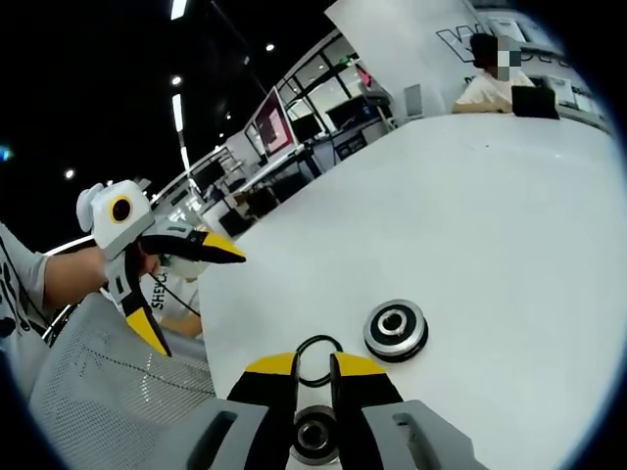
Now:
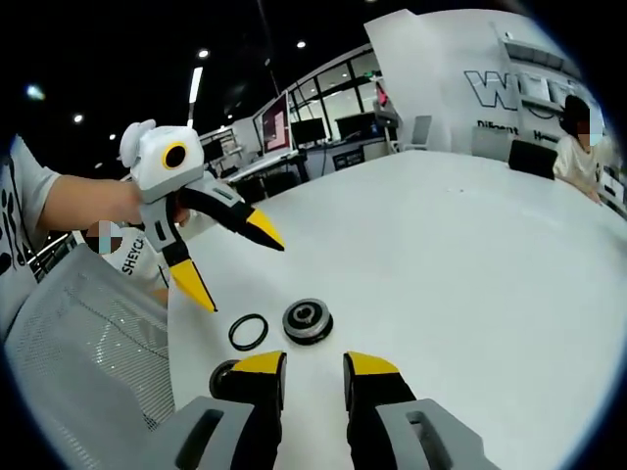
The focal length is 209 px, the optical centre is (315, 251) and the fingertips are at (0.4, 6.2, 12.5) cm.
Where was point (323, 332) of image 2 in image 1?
[419, 344]
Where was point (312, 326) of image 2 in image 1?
[405, 338]
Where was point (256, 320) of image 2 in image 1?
[325, 342]
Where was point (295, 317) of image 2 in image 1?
[381, 329]
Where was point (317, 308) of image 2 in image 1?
[409, 313]
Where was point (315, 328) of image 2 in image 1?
[410, 340]
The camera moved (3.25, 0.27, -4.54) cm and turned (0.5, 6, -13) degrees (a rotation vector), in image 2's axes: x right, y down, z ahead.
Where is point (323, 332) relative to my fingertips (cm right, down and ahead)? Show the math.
In image 1: (419, 344)
Lens distortion: too large to triangulate
Estimated depth ~ 16.3 cm
Right of the camera ~ 0.6 cm
Down from the camera ~ 6.7 cm
Offset = (right, down, depth) - fingertips = (0.6, 6.7, 16.3) - (0.4, 6.2, 12.5) = (0.2, 0.5, 3.8) cm
Between the fingers? no
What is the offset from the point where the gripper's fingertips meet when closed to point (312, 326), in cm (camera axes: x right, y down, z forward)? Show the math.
In image 1: (405, 338)
Lens distortion: too large to triangulate
Estimated depth ~ 16.1 cm
Right of the camera ~ -0.3 cm
Down from the camera ~ 6.1 cm
Offset = (right, down, depth) - fingertips = (-0.3, 6.1, 16.1) - (0.4, 6.2, 12.5) = (-0.7, -0.1, 3.6) cm
Between the fingers? no
